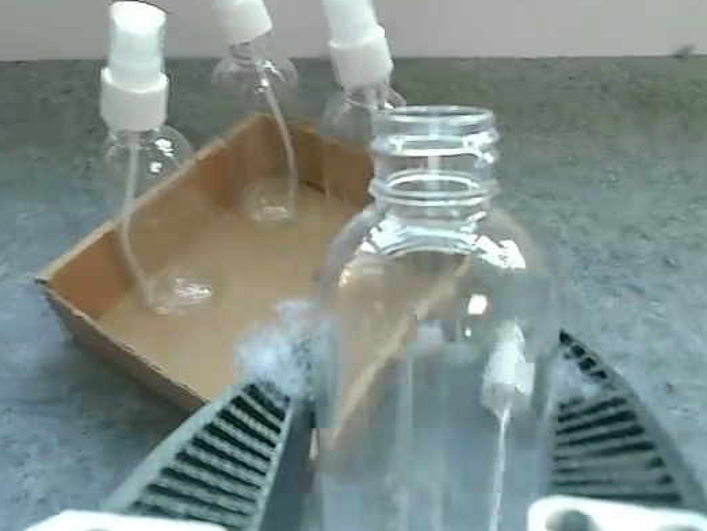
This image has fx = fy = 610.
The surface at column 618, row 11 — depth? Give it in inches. roughly 16.7 inches
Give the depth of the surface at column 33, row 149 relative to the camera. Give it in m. roughly 0.396 meters
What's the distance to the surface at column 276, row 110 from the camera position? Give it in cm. roughly 28.5 centimeters
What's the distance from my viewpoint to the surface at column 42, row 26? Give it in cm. roughly 45.5 centimeters
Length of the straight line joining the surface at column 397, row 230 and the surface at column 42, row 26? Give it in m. roughly 0.455 meters
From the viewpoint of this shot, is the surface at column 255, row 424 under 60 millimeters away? no
